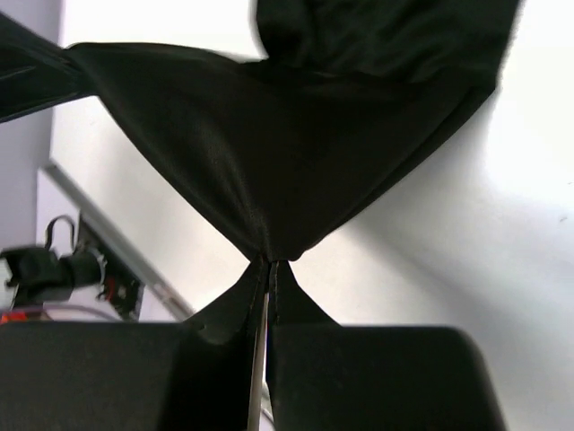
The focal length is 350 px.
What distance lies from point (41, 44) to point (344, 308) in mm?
309

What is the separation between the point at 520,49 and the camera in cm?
22.8

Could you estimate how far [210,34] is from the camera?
15.58 inches

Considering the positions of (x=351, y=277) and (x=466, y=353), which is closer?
(x=466, y=353)

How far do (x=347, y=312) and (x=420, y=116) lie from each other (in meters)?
0.186

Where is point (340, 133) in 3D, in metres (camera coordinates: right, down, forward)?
(0.035, -0.058, 0.232)

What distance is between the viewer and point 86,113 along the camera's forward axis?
0.599 metres

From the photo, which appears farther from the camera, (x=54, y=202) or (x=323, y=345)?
(x=54, y=202)

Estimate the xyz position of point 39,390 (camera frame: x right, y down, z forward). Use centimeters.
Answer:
(-2.1, 1.5, 3.0)

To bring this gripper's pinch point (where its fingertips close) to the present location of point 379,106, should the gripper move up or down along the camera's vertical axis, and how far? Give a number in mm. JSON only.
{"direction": "up", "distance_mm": 99}

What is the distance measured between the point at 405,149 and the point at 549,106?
0.091 metres

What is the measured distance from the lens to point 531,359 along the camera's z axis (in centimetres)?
24.7

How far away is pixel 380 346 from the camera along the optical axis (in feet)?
0.107

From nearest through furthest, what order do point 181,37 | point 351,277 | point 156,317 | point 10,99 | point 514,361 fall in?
point 10,99, point 514,361, point 351,277, point 181,37, point 156,317

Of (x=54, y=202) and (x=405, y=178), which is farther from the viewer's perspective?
(x=54, y=202)

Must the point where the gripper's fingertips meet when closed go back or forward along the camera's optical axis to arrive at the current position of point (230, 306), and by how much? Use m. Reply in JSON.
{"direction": "back", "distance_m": 0.063}

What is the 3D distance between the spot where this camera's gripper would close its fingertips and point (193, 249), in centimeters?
33.8

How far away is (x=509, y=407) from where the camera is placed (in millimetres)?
259

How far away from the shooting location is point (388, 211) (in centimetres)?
29.7

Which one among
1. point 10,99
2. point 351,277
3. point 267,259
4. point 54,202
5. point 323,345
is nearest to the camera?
point 323,345

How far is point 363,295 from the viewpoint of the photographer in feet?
1.055

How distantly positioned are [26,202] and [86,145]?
277mm

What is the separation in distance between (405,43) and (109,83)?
0.213m

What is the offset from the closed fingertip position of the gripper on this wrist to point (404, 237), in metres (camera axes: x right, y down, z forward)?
(0.103, -0.003, 0.142)

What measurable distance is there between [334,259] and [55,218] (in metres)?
0.648

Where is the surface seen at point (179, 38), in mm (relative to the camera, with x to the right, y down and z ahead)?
(-132, -224, 428)

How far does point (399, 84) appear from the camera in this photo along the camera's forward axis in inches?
10.53
